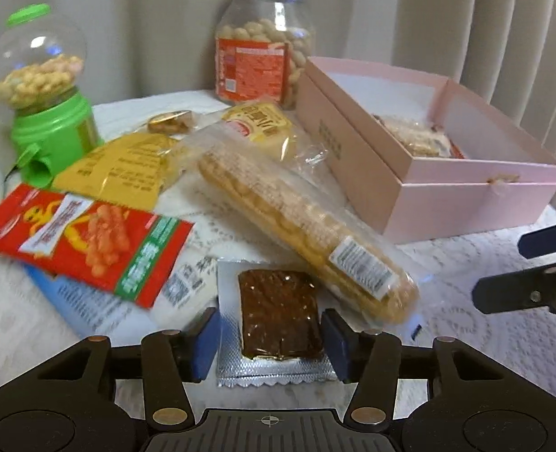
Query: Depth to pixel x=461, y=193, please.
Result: 20.7 centimetres
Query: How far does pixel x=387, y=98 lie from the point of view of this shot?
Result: 36.5 centimetres
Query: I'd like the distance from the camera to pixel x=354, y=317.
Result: 17.6 centimetres
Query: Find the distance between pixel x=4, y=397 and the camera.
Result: 5.0 centimetres
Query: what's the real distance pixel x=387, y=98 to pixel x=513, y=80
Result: 36.8 centimetres
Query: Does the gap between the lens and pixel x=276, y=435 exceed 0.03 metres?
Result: yes
